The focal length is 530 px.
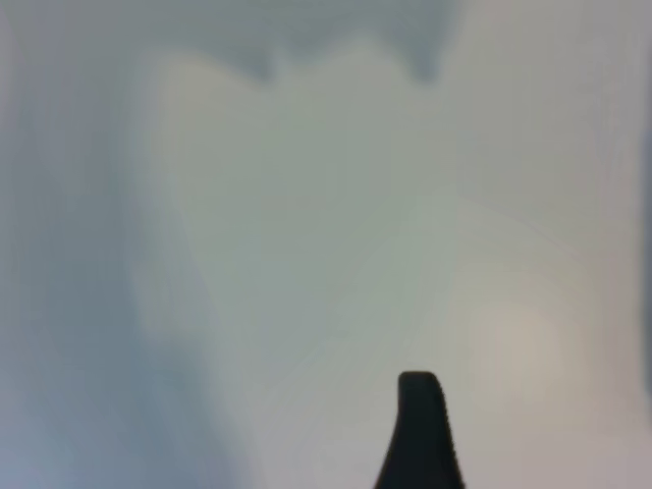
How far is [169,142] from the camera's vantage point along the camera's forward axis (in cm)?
23.5

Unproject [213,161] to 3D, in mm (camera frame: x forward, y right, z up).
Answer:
(237, -53, 31)

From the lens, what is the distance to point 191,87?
229 mm

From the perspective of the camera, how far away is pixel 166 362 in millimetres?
262

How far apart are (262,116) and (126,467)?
19.6 cm

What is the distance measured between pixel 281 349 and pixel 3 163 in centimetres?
15.3

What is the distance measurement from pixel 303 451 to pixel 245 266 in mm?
105

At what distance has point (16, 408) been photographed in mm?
266

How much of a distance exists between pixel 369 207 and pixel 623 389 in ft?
0.493

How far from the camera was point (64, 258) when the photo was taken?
0.816ft

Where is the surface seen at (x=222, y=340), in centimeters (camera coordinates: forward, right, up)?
(25.8, -5.4, -5.4)

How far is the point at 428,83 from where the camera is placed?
0.729 ft

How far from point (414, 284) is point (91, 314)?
0.155m

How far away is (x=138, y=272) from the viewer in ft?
0.820

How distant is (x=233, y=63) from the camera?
8.90 inches

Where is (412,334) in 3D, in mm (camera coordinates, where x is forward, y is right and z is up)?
(251, 38, -49)

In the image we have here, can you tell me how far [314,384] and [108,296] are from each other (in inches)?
4.24

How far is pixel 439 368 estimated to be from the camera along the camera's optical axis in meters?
0.252
